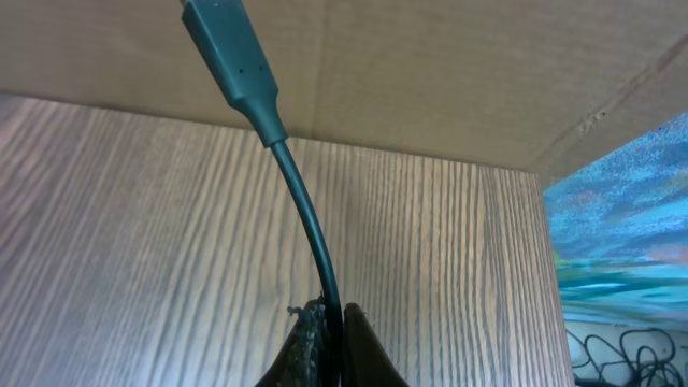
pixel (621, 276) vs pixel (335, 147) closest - Pixel (335, 147).
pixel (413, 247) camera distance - 24 cm.
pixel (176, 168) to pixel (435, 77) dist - 18 cm.
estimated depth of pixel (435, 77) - 20 cm.
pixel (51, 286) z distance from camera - 20 cm.
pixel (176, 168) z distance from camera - 24 cm.
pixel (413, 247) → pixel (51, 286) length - 22 cm.
